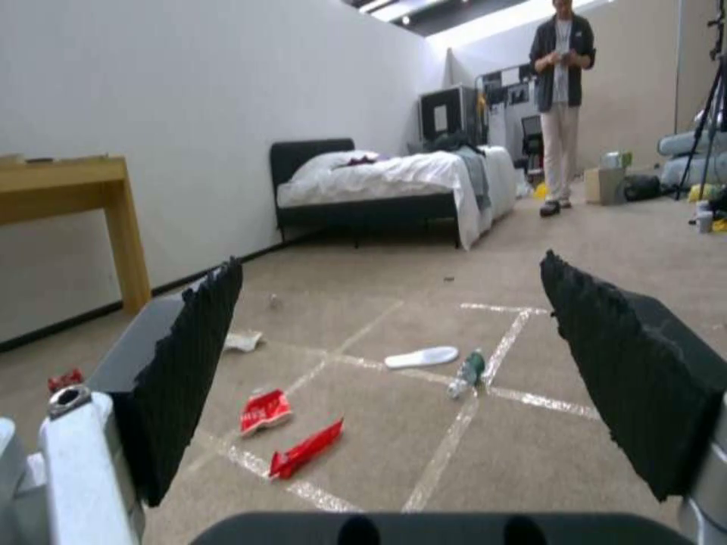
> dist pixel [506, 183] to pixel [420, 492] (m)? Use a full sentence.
Between pixel [506, 183] and pixel [420, 492], the distance is 3.18 metres.
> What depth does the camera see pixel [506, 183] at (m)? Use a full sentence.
In this image, the depth of pixel [506, 183] is roughly 3.58 metres.
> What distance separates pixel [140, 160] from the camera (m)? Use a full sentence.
From where the picture was taken, pixel [140, 160] is about 2.78 metres away.
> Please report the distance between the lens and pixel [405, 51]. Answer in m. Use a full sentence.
In camera coordinates, pixel [405, 51] has a depth of 6.10 metres.
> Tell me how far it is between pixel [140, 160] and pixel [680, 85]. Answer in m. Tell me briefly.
Straight-line distance, pixel [140, 160] to pixel [680, 85]: 6.38 metres.
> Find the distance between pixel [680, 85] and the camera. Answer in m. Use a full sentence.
The estimated depth of pixel [680, 85] from the camera is 4.88 metres.
